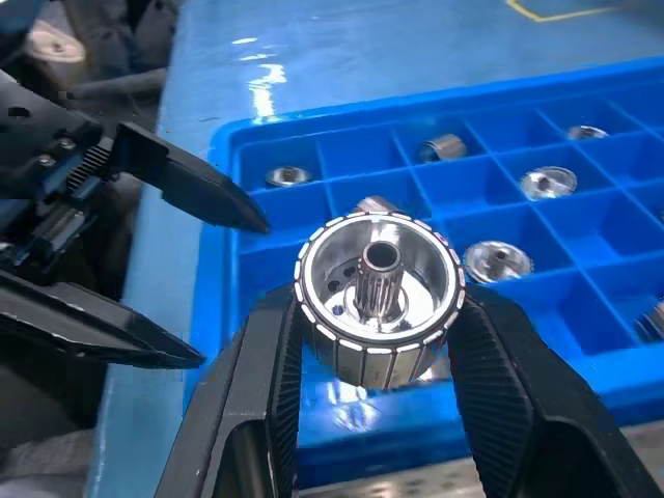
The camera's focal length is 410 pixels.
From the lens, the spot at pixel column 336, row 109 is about 273 mm away.
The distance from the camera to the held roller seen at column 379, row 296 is 86 mm.
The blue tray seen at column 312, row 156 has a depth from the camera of 282 mm.
